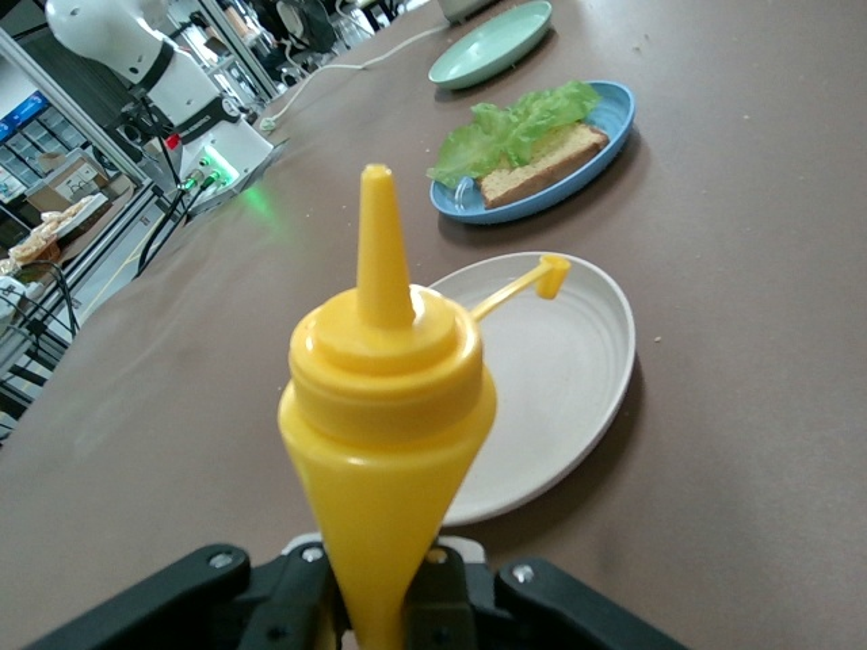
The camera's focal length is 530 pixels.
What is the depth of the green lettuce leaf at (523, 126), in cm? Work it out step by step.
Actual span ~ 15.2 cm
Opposite edges: (439, 154), (596, 103)
Apparent span = sqrt((596 - 439)**2 + (154 - 103)**2) = 165 px
Distance from the camera = focal length * actual span / apparent span = 530 * 15.2 / 165 = 48.8 cm
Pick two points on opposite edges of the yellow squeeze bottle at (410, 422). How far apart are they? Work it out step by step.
Actual span ~ 3.7 cm
Opposite edges: (291, 374), (478, 449)
Apparent span = sqrt((478 - 291)**2 + (449 - 374)**2) = 201 px
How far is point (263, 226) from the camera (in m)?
0.79
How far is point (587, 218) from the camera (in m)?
0.40
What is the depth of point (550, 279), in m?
0.21
